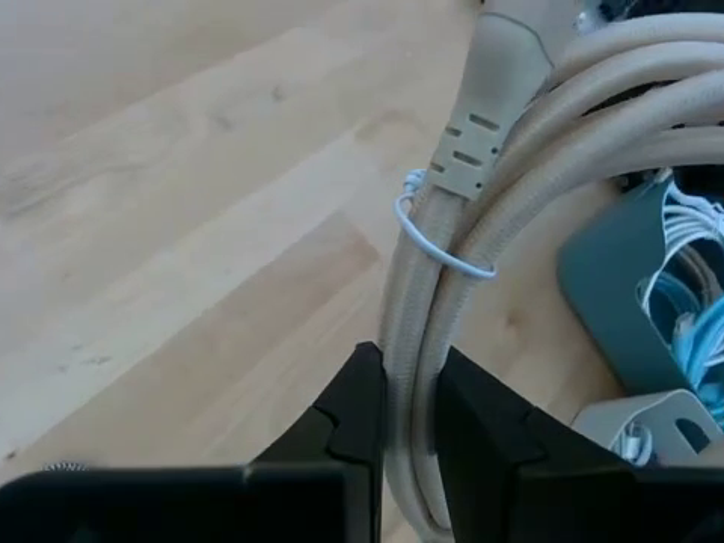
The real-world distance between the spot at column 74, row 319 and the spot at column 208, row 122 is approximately 16.1 cm.
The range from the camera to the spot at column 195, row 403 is 29.8 cm.
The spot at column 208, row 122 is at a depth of 34.9 cm.
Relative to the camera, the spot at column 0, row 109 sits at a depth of 29.5 cm.
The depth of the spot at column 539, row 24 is 7.3 cm.
